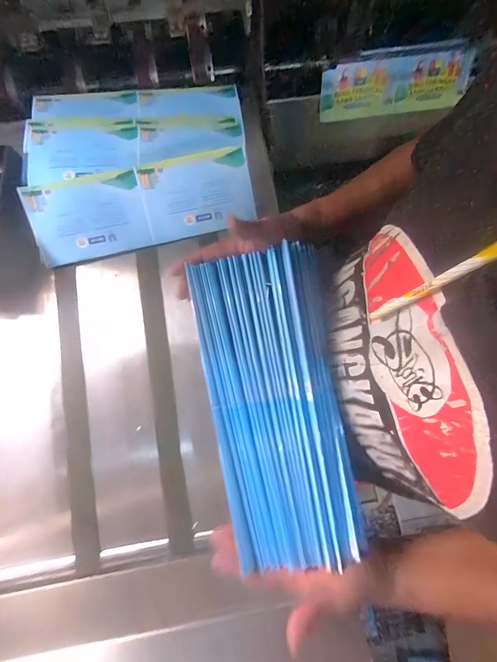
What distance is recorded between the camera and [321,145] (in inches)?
28.83

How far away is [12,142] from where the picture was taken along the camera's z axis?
0.531 metres

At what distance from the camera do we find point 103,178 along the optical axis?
0.456 m

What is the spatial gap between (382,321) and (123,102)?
1.674 feet

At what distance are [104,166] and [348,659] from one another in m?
0.675

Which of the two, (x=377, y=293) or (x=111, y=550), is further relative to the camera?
(x=111, y=550)

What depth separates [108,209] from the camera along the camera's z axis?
465 mm

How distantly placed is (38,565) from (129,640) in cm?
14.4

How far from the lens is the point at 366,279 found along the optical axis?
0.954 ft

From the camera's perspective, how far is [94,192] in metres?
0.455

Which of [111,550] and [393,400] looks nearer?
[393,400]

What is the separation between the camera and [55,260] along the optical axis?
1.523 feet

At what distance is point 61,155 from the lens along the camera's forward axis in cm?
47.0

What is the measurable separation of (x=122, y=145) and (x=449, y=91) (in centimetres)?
66.6

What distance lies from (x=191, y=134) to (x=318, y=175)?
15.38 inches

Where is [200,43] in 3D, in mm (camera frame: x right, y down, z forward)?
(-73, -436, 506)

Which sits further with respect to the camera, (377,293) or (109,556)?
(109,556)

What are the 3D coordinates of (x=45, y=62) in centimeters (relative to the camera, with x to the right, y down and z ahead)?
(-29.8, -39.4, 49.1)

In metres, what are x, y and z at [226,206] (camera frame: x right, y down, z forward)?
(-0.032, -0.181, 0.485)

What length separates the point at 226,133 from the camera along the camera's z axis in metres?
0.493

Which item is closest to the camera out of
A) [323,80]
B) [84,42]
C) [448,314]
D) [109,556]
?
[448,314]

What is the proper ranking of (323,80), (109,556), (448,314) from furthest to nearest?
(323,80)
(109,556)
(448,314)
